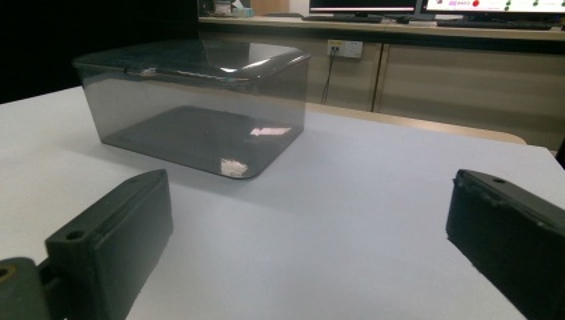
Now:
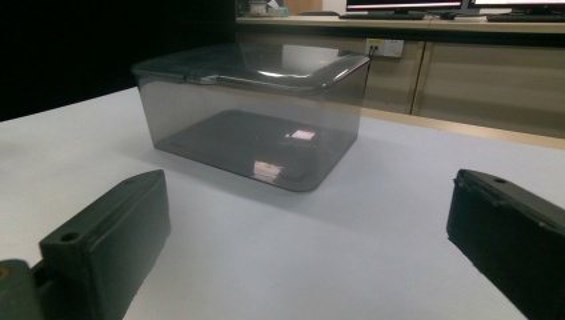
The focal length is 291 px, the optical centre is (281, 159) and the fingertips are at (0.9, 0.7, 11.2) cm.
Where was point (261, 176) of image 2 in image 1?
[205, 166]
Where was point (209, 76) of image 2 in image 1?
[149, 69]
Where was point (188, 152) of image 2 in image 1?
[135, 146]
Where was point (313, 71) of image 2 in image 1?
[251, 64]
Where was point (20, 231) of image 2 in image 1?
out of view
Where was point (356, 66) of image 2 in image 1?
[295, 60]
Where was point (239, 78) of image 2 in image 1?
[175, 70]
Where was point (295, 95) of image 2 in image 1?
[229, 86]
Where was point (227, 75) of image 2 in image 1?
[164, 67]
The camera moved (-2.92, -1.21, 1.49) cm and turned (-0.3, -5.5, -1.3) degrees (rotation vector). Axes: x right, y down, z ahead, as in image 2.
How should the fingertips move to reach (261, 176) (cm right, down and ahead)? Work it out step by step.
Match in image 1: (205, 166)
Lens distortion: small
Corrected for the turn = (205, 166) rotated by (0.3, 5.5, 1.3) degrees = (234, 163)
Parallax in x = 234 − 261 = -27 px
Pixels from centre = 234 − 281 = -47 px
Depth = (focal length × move right − pixels from centre × move ahead) / parallax = (291 × (-2.92) − (-47) × 1.49) / (-27) = (-849.72 − (-70.03)) / (-27) = -779.69 / (-27) = 28.9 cm
Right of the camera = (x − centre x) × depth / focal length = (261 − 281) × 28.9 / 291 = -2.0 cm
Down from the camera = (y − centre y) × depth / focal length = (176 − 159) × 28.9 / 291 = 1.7 cm
From the fingertips = (right, down, depth) − fingertips = (-2.0, 1.7, 28.9) − (0.9, 0.7, 11.2) = (-2.9, 1.0, 17.7) cm
Between the fingers? no
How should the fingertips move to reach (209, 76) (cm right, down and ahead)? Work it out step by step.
Match in image 1: (149, 69)
Lens distortion: small
Corrected for the turn = (149, 69) rotated by (0.3, 5.5, 1.3) degrees = (183, 68)
Parallax in x = 183 − 209 = -26 px
Pixels from centre = 183 − 281 = -98 px
Depth = (focal length × move right − pixels from centre × move ahead) / parallax = (291 × (-2.92) − (-98) × 1.49) / (-26) = (-849.72 − (-146.02)) / (-26) = -703.7 / (-26) = 27.1 cm
Right of the camera = (x − centre x) × depth / focal length = (209 − 281) × 27.1 / 291 = -6.7 cm
Down from the camera = (y − centre y) × depth / focal length = (76 − 159) × 27.1 / 291 = -7.7 cm
From the fingertips = (right, down, depth) − fingertips = (-6.7, -7.7, 27.1) − (0.9, 0.7, 11.2) = (-7.6, -8.4, 15.9) cm
Between the fingers? no
